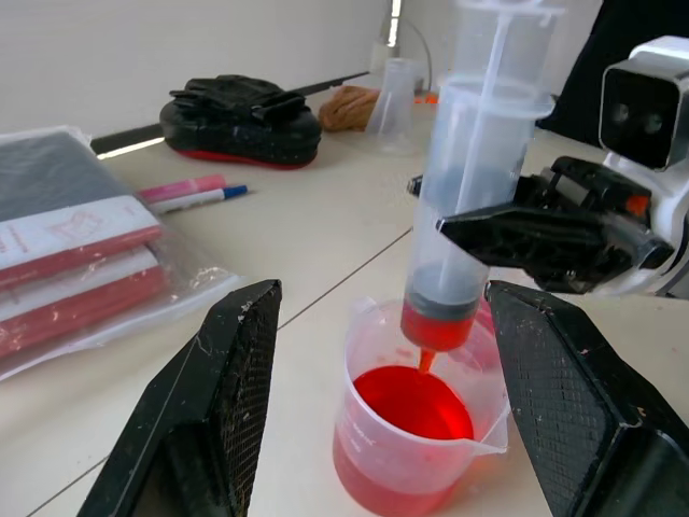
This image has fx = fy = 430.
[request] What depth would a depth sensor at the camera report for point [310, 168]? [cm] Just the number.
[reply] 59.9
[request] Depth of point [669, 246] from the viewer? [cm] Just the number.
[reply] 17.3
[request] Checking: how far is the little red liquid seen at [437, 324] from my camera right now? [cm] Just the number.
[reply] 21.2
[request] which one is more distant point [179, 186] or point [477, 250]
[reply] point [179, 186]
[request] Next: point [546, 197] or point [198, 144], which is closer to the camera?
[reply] point [546, 197]
